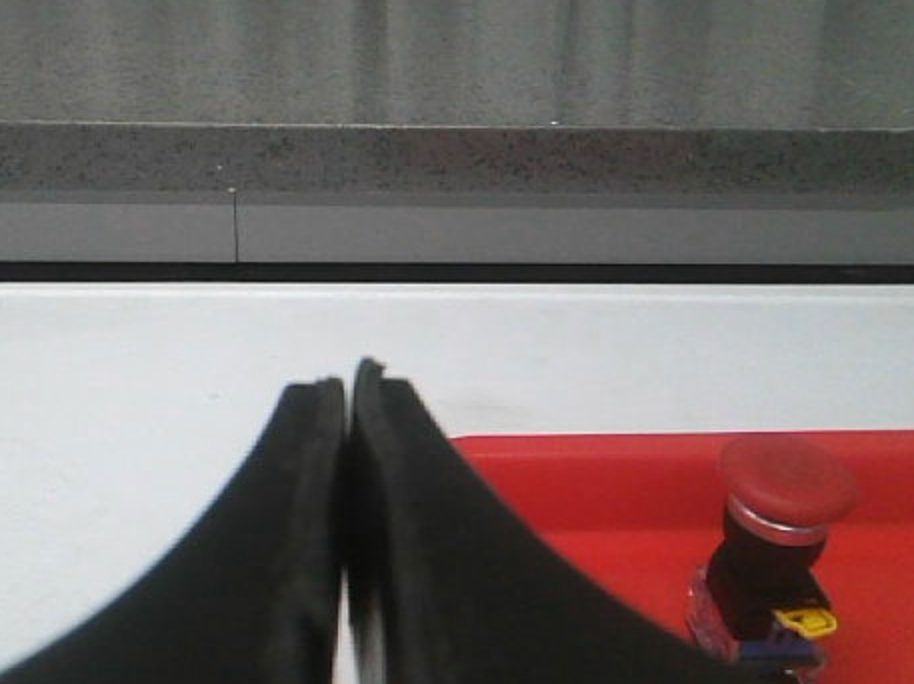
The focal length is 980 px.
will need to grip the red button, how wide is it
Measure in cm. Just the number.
3.6
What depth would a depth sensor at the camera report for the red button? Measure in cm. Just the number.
29.2
